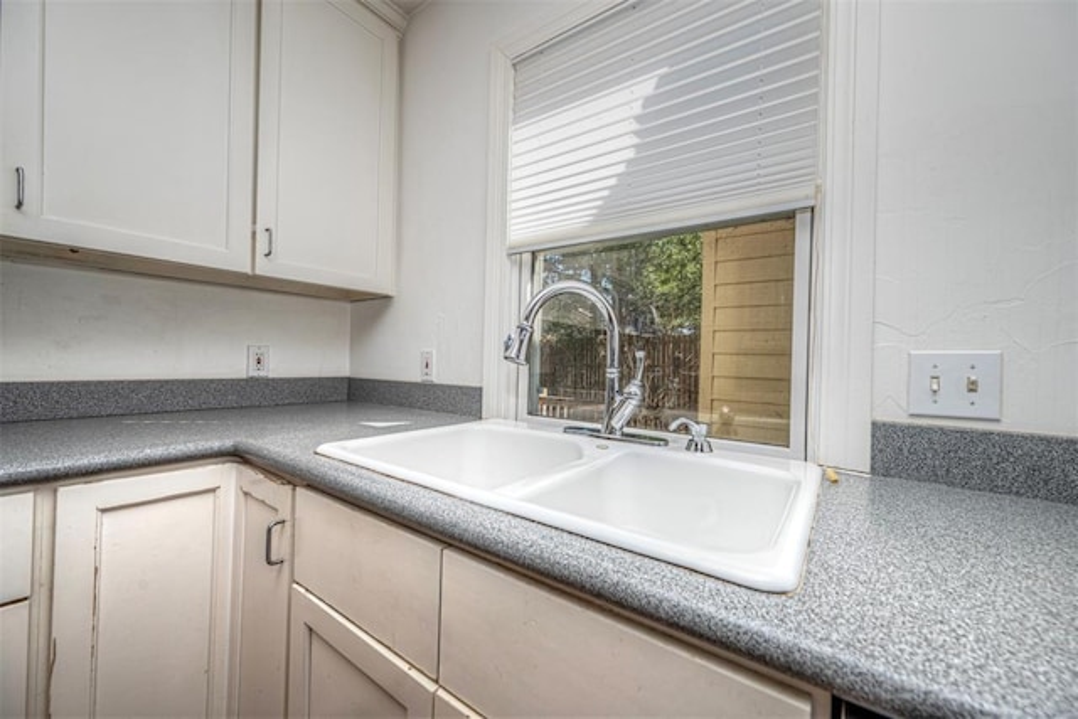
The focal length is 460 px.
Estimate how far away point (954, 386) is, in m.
0.779
